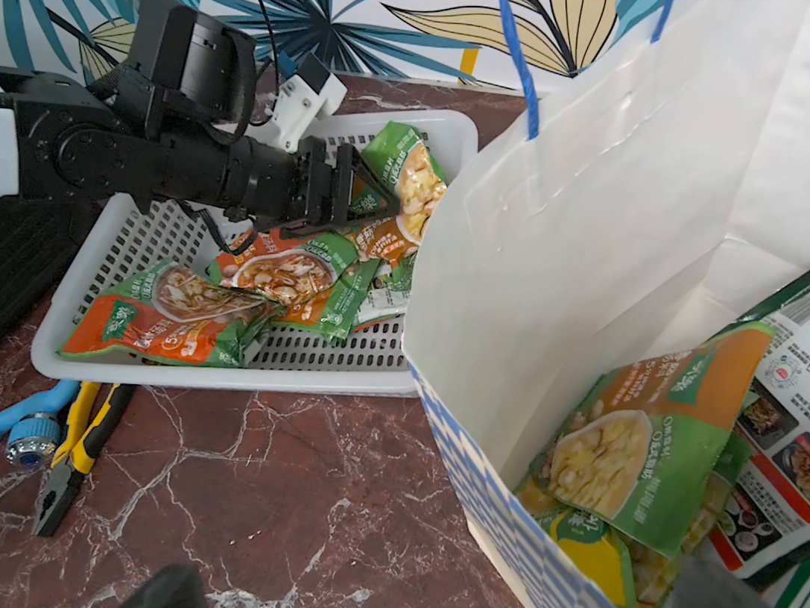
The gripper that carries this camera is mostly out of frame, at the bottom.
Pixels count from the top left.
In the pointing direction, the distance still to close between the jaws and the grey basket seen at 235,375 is 23.3 cm.
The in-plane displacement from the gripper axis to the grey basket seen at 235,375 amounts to 14.5 cm to the left and 11.7 cm down.
